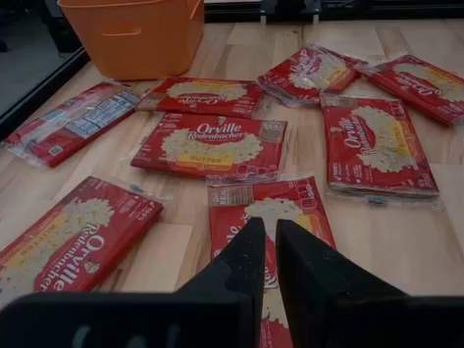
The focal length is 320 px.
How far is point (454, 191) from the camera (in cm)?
31.0
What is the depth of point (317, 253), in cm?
7.7
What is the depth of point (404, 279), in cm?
24.9
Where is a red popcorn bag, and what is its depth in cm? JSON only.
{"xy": [59, 132], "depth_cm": 39.9}
